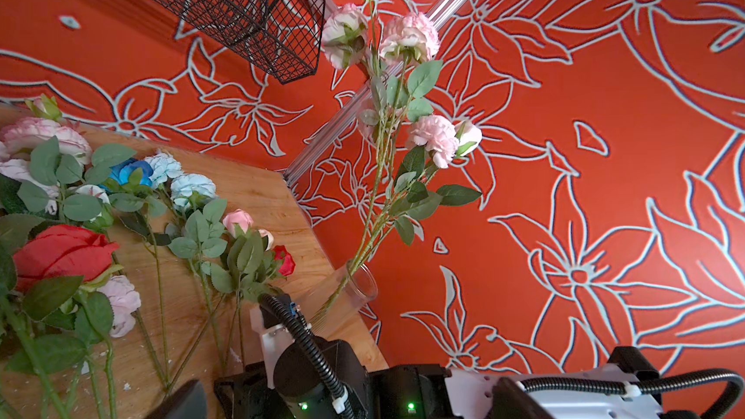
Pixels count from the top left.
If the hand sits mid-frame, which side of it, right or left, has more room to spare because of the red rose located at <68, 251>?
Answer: right
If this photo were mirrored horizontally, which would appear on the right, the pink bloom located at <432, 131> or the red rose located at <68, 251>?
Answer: the red rose
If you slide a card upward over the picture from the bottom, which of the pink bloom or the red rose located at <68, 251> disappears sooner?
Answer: the red rose
